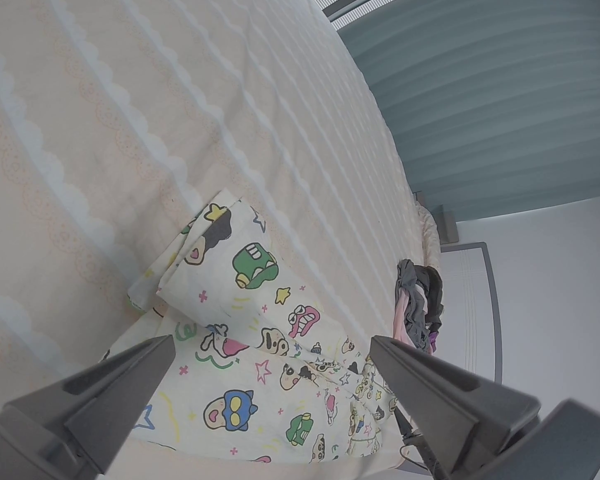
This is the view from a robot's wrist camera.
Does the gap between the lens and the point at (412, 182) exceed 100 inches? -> no
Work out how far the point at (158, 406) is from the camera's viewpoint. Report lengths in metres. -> around 0.10 metres
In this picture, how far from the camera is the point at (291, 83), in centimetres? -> around 33 centimetres
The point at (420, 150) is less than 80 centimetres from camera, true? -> no
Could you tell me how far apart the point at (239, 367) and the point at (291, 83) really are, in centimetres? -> around 42 centimetres
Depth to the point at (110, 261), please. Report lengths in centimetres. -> around 11 centimetres
